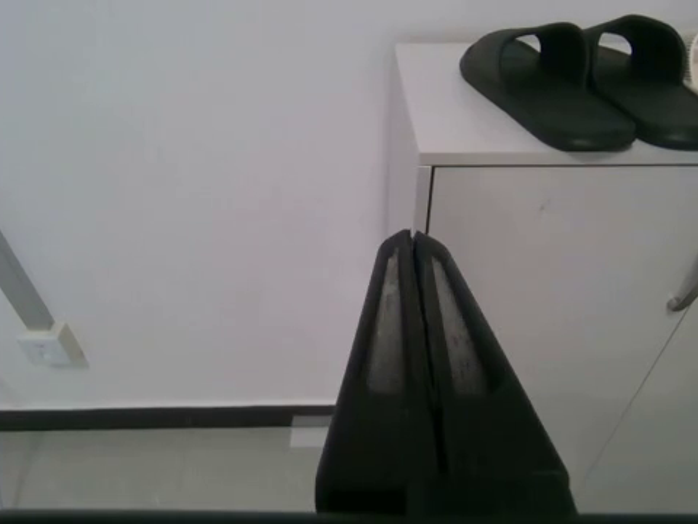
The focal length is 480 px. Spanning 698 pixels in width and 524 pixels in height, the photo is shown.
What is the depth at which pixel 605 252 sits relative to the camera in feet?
1.10

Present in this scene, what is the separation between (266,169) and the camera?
58.3cm

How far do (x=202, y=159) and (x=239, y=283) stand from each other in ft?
0.65

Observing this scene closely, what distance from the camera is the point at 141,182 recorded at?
59.3 centimetres

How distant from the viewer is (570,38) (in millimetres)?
348

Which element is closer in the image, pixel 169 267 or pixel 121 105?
pixel 121 105

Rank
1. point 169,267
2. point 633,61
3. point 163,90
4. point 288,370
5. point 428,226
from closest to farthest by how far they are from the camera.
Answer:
point 428,226 → point 633,61 → point 163,90 → point 169,267 → point 288,370

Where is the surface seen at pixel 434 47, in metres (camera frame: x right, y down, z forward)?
(0.088, -0.220, 0.477)

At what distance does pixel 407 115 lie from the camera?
0.34 meters

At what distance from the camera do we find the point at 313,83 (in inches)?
20.59

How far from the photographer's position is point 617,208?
31.2cm

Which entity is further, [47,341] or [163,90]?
[47,341]

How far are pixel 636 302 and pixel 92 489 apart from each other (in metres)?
0.91

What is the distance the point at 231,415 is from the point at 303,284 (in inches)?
13.75

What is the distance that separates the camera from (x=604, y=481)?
58.6 centimetres

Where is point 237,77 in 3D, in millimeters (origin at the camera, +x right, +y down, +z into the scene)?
(-121, -201, 520)

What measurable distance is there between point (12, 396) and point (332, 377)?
0.58 metres

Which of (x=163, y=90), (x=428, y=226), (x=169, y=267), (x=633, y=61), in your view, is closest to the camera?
(x=428, y=226)

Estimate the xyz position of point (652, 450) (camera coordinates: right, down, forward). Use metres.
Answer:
(0.362, 0.225, 0.529)

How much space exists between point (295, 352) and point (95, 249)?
1.111ft

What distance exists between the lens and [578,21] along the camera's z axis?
484 mm

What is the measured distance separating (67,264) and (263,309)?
27.8cm

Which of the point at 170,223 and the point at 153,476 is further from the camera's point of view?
the point at 153,476
